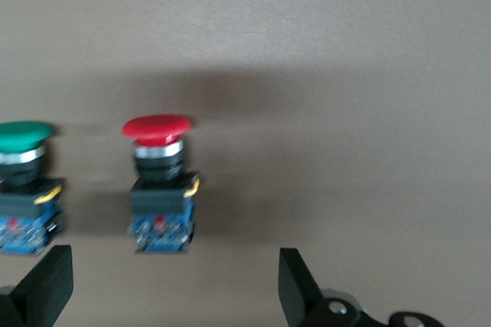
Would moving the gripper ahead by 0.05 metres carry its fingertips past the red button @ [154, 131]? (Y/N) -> Y.
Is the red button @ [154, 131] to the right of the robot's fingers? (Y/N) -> N.
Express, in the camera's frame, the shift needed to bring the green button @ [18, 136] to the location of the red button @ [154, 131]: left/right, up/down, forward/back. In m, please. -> Right: 0.079 metres, then up: 0.003 metres, then back: 0.009 metres.
